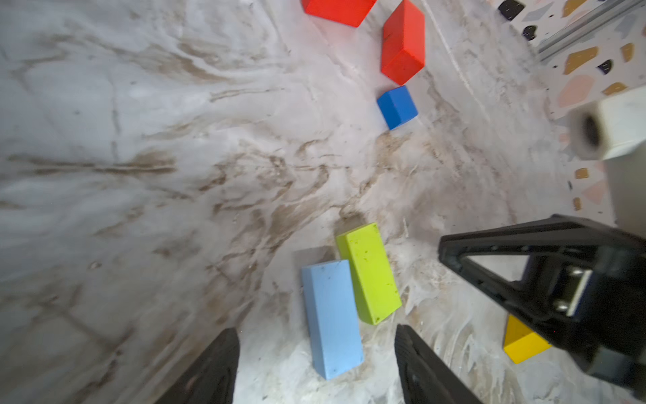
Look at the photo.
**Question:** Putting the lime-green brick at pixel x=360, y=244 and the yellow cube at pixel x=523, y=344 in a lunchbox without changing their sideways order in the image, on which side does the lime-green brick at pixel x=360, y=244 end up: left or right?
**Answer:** Left.

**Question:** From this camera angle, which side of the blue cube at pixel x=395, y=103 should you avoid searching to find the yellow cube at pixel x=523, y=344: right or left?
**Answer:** Left.

